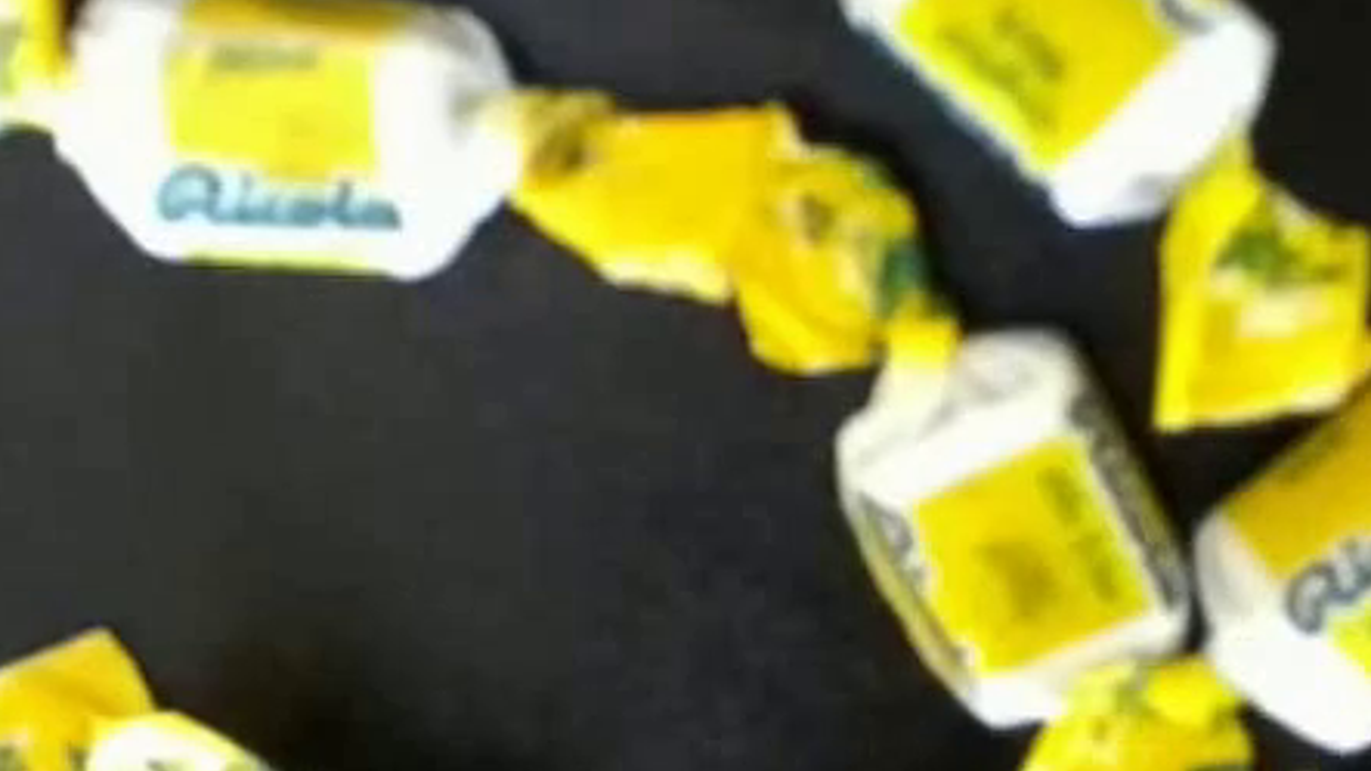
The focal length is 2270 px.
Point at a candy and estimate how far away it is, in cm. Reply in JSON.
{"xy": [1010, 524], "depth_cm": 13.5}
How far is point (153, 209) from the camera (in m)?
0.131
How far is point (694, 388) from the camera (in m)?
0.149
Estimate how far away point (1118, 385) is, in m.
0.145
